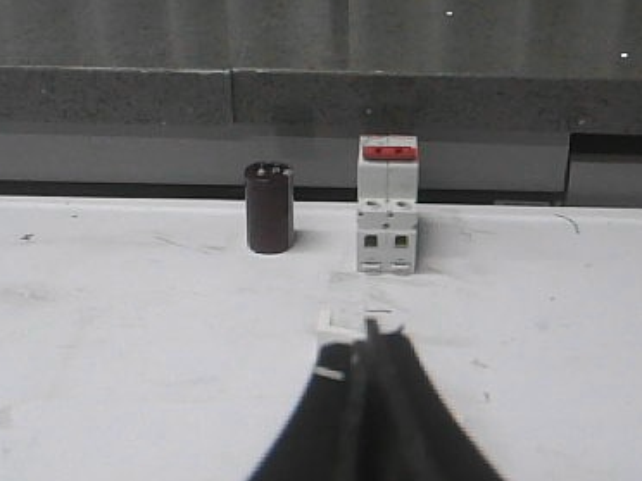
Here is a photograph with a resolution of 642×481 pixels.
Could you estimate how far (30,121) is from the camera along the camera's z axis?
583mm

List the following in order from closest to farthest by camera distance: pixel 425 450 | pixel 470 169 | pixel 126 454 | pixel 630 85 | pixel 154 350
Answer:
pixel 425 450, pixel 126 454, pixel 154 350, pixel 630 85, pixel 470 169

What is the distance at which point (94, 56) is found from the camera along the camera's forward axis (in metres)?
0.58

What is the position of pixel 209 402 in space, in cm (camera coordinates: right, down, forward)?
(-5.2, 7.6, 41.2)

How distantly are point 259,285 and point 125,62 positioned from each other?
0.609 ft

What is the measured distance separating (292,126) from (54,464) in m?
0.27

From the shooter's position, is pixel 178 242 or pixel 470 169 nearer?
pixel 178 242

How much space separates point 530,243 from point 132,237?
0.838 ft

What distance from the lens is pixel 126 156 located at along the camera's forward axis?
0.60 metres

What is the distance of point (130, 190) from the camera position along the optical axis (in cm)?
61.7

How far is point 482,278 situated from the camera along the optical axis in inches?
19.82

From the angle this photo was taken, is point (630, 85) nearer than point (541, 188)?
Yes

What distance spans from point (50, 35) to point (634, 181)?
43.1cm

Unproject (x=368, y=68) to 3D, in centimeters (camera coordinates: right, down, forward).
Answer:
(3.1, -11.4, 55.1)

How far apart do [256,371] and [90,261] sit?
15.4 cm

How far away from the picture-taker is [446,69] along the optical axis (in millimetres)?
546

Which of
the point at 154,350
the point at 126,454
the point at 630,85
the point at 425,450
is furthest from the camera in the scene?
the point at 630,85

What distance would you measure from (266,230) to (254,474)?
0.44 meters

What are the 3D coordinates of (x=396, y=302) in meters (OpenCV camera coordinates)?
(0.043, 0.035, 0.483)

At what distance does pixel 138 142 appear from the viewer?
594 mm

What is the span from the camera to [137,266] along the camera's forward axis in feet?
1.71

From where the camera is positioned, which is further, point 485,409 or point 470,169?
point 470,169

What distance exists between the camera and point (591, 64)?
0.55 metres
